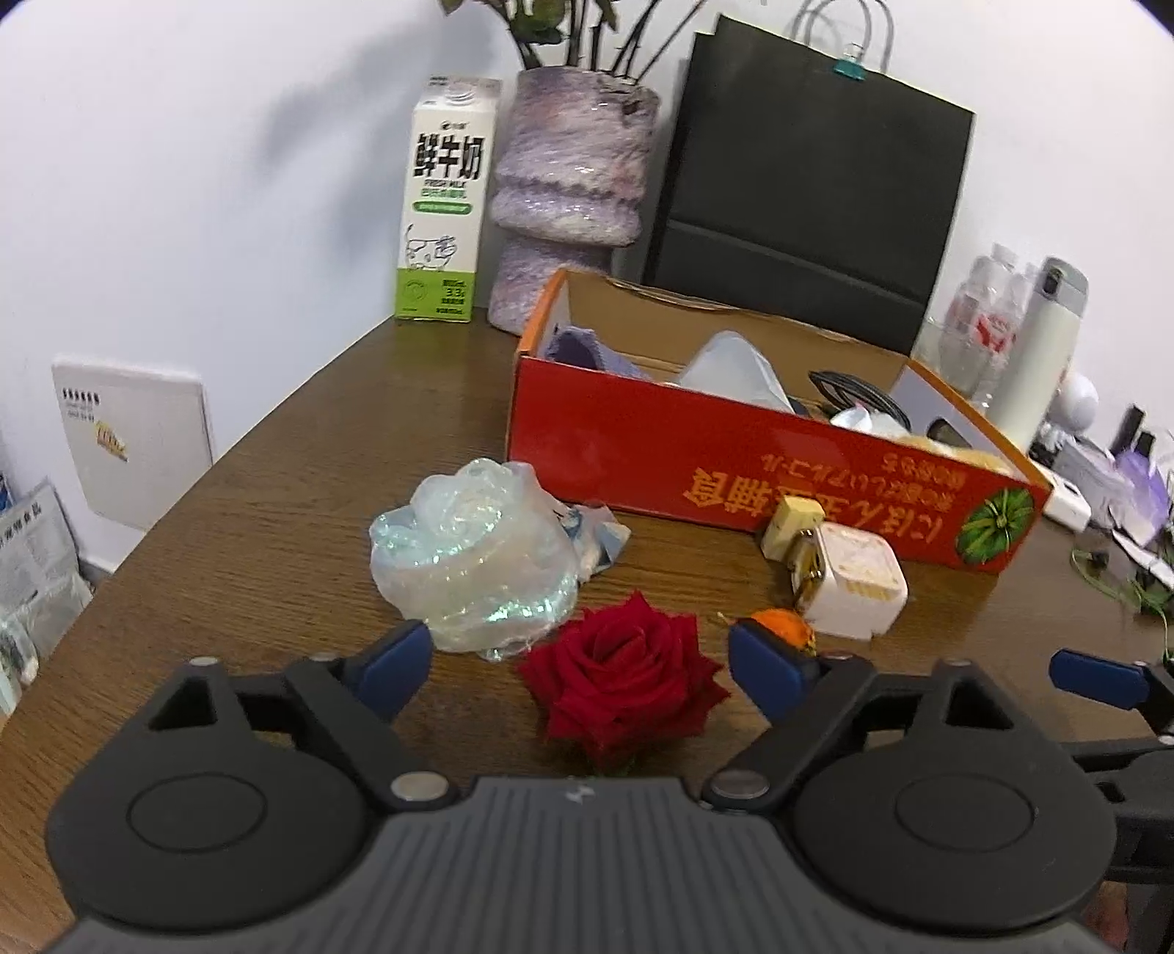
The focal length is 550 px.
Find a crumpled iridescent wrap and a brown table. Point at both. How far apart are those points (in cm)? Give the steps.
Crumpled iridescent wrap: pixel (478, 558), depth ~ 15.7 cm
Brown table: pixel (243, 529), depth ~ 21.4 cm
Difference across the image ~ 12.3 cm
Depth difference = 21.4 - 15.7 = 5.7 cm
Straight-line distance = sqrt(difference across the image**2 + depth difference**2) = sqrt(12.3**2 + 5.7**2) = 13.6 cm
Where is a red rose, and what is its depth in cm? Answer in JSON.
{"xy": [624, 679], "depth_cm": 15.1}
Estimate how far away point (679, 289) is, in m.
0.437
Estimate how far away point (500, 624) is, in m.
0.164
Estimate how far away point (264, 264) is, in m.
0.552
